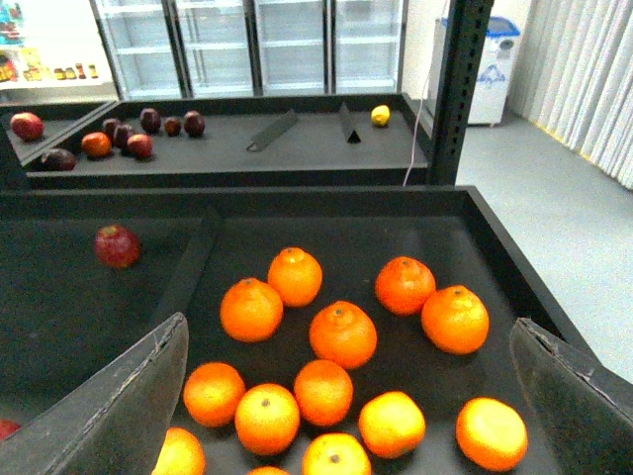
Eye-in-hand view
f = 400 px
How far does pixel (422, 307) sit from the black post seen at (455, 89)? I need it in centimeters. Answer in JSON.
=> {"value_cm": 47.9}
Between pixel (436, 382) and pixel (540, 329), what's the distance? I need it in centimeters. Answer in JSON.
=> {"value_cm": 49.6}
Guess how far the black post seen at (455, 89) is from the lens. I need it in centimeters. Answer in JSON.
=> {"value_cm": 81.6}
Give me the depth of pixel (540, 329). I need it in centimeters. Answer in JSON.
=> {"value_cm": 9.2}
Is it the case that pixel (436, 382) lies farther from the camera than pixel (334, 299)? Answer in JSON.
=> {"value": false}
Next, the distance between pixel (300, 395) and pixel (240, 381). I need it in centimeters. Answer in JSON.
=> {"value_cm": 8.3}
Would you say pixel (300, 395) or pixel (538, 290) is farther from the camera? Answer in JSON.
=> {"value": "pixel (538, 290)"}
